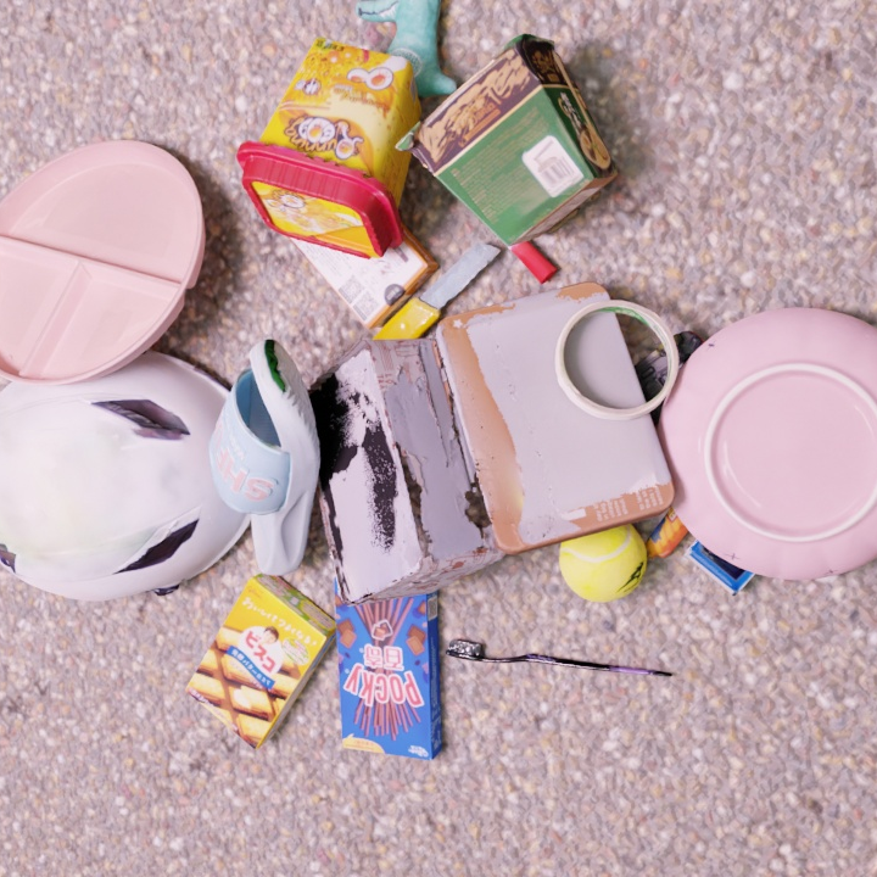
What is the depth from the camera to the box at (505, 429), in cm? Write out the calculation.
Edge pixels: (320, 489), (644, 394)
Actual span parallel to the image plane ≈ 24.5 cm
Apparent span = √((644 - 320)² + (489 - 394)²) = 338 px
Focal length ≈ 1120 px
Distance from the camera = focal length · actual span / apparent span = 1120 · 24.5 / 338 = 81.2 cm
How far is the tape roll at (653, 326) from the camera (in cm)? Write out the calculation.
Edge pixels: (554, 359), (679, 359)
Actual span parallel to the image plane ≈ 8.8 cm
Apparent span = 679 - 554 = 125 px
Distance from the camera = focal length · actual span / apparent span = 1120 · 8.8 / 125 = 78.8 cm
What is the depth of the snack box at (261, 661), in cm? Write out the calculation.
Edge pixels: (301, 592), (220, 720)
Actual span parallel to the image plane ≈ 13.4 cm
Apparent span = √((301 - 220)² + (720 - 592)²) = 151 px
Distance from the camera = focal length · actual span / apparent span = 1120 · 13.4 / 151 = 99.4 cm
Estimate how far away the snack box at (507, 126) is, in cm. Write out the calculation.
Edge pixels: (430, 173), (561, 59)
Actual span parallel to the image plane ≈ 12.2 cm
Apparent span = √((561 - 430)² + (173 - 59)²) = 174 px
Distance from the camera = focal length · actual span / apparent span = 1120 · 12.2 / 174 = 78.5 cm
